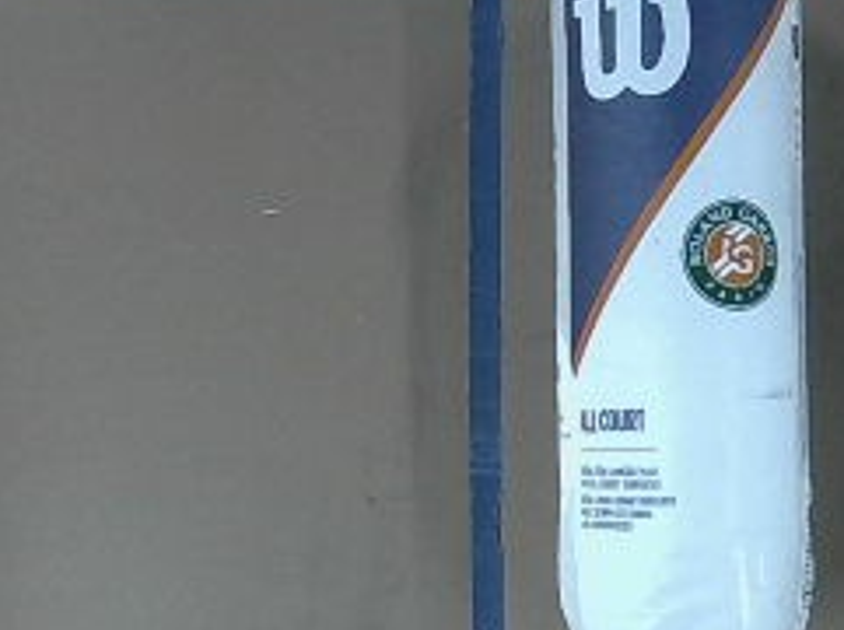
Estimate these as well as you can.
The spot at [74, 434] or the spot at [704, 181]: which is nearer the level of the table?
spot at [74, 434]
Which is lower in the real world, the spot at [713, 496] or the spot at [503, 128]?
spot at [503, 128]
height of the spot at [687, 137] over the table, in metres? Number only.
0.074
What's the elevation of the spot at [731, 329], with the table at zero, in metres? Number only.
0.071
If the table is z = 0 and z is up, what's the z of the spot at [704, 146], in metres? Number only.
0.073
